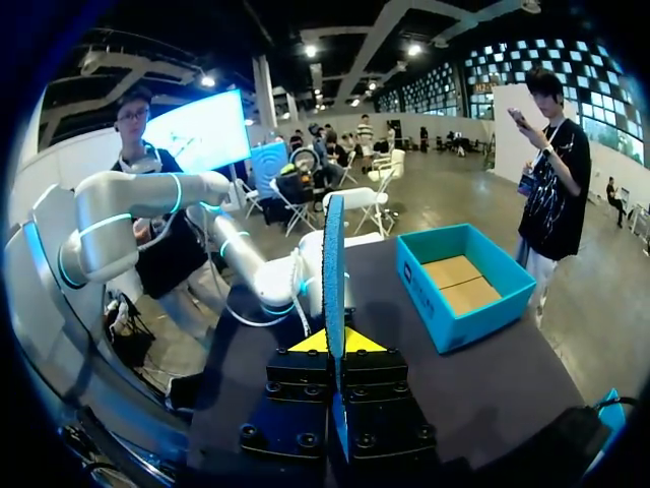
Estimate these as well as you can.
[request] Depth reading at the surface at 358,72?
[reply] roughly 539 cm
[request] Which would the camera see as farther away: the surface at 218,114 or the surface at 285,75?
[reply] the surface at 285,75
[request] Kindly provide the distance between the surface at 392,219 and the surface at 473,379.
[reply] roughly 270 cm
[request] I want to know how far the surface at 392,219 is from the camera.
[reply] roughly 291 cm
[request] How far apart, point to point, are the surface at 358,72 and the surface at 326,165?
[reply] roughly 508 cm
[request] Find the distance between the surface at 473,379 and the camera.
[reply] roughly 35 cm
